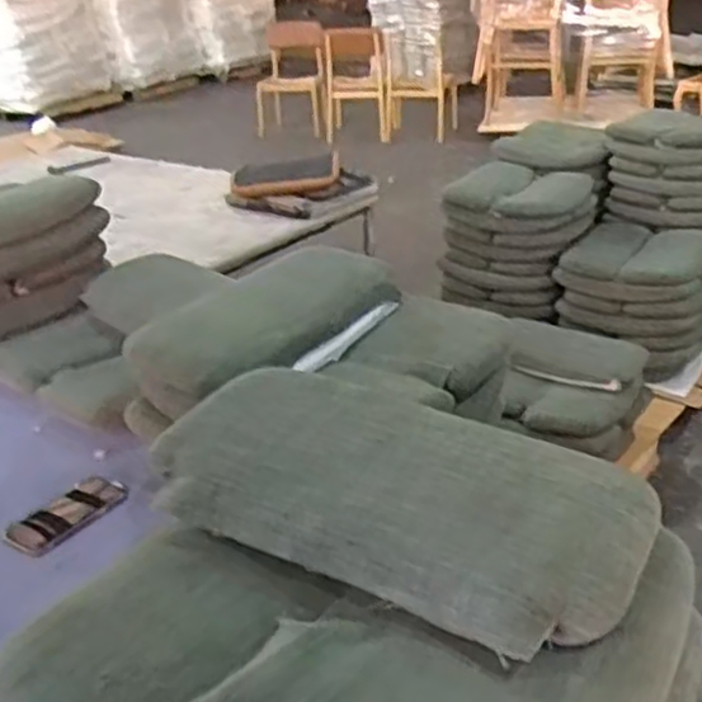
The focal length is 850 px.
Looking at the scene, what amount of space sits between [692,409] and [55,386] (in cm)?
195.6

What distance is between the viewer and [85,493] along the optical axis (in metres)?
1.272

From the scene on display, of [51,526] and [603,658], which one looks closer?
[603,658]

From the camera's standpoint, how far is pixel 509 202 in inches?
114.11

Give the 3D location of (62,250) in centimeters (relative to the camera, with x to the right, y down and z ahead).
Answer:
(-56.0, -19.5, 167.3)

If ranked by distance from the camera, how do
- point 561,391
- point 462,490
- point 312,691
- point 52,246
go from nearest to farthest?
point 312,691, point 462,490, point 52,246, point 561,391

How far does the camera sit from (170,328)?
4.081 feet

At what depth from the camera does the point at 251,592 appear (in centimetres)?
69.1

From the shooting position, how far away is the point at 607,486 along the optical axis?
0.698m

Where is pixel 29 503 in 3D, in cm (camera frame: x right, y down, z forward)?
(-47.9, 22.7, 128.5)

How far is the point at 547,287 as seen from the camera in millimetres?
2878

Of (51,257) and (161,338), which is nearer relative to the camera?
(161,338)

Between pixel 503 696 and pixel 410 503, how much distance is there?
6.91 inches

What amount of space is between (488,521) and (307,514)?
5.95 inches

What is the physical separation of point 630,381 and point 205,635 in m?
1.902

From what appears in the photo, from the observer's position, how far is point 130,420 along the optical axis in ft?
4.031

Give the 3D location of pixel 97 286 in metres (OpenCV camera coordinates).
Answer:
(-0.526, -0.134, 1.778)

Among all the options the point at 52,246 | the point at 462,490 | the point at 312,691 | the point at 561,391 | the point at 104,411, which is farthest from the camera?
the point at 561,391

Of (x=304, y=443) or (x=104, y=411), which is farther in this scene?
(x=104, y=411)

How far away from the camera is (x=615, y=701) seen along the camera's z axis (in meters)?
0.581

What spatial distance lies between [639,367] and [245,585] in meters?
1.897

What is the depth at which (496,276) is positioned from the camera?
2.926m

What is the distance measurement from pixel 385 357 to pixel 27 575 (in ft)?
1.810
